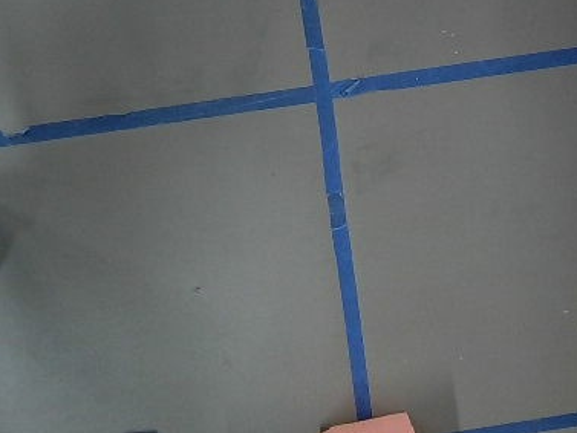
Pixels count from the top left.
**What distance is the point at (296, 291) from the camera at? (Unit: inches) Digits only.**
18

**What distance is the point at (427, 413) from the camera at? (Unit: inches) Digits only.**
19

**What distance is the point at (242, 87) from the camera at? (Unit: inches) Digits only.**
17

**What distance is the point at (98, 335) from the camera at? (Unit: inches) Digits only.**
18

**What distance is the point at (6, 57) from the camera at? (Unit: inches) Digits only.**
16

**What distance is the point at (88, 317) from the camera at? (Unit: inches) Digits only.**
18

